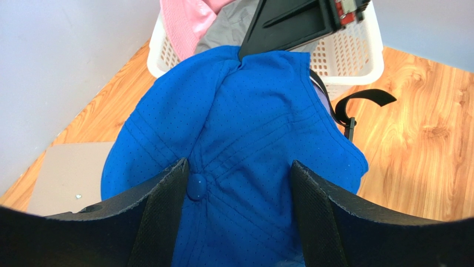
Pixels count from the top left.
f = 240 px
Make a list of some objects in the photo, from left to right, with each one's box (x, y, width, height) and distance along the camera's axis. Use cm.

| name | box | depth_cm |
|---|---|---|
| white plastic basket | [147, 1, 237, 98] | 42.7 |
| pink cloth | [160, 0, 74, 60] | 43.6 |
| gray cloth | [194, 0, 124, 55] | 45.4 |

